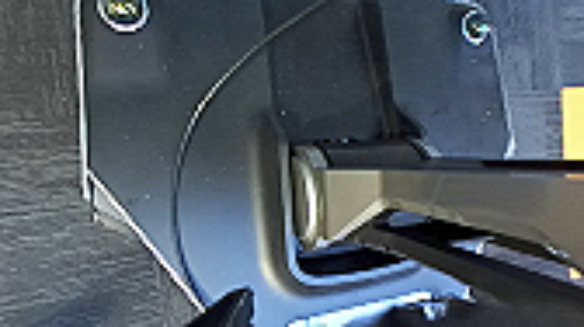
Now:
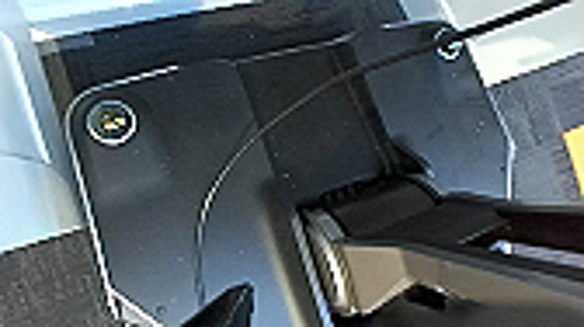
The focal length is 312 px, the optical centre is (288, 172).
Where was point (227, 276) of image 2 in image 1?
[204, 189]
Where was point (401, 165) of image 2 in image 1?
[400, 131]
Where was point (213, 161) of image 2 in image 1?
[213, 74]
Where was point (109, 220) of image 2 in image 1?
[100, 104]
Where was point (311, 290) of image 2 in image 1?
[283, 222]
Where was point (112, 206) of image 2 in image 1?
[106, 91]
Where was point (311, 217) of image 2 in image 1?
[300, 149]
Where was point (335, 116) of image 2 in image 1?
[346, 70]
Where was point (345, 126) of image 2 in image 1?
[354, 83]
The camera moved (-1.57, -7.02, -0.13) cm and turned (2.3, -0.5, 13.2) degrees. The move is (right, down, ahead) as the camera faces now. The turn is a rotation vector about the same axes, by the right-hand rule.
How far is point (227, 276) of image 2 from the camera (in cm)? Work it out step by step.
Same point in image 1: (204, 189)
Lens distortion: small
Without the rotation = (204, 189) rotated by (-2.3, 0.5, -13.2) degrees = (214, 220)
Disparity in y = 220 - 276 = -56 px
Pixels from centre = 220 - 172 = 48 px
Depth = (focal length * move down - pixels from centre * move ahead) / disparity = (312 * (-7.02) - 48 * (-0.13)) / (-56) = (-2190.24 - (-6.24)) / (-56) = -2184 / (-56) = 39.0 cm
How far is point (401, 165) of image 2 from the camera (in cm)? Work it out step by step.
Same point in image 1: (400, 131)
Lens distortion: small
Without the rotation = (400, 131) rotated by (-2.3, 0.5, -13.2) degrees = (392, 119)
Disparity in y = 119 - 165 = -46 px
Pixels from centre = 119 - 172 = -53 px
Depth = (focal length * move down - pixels from centre * move ahead) / disparity = (312 * (-7.02) - (-53) * (-0.13)) / (-46) = (-2190.24 - 6.89) / (-46) = -2197.13 / (-46) = 47.8 cm
